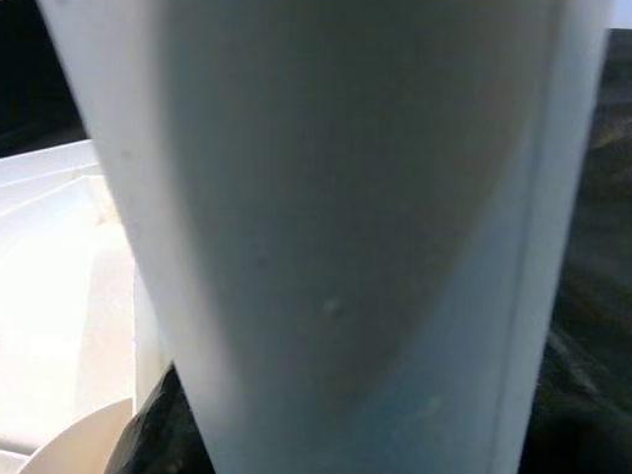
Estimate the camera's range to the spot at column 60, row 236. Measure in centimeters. Close to 32.8 centimeters.
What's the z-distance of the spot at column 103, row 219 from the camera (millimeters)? 342 millimeters from the camera.
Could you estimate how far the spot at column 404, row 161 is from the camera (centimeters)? It's 4.5 centimeters away.
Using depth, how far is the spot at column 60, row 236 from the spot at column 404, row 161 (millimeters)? Straight line: 336 millimeters.
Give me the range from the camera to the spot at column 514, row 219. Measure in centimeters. 5.8 centimeters.
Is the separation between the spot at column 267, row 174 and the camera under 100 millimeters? Yes.
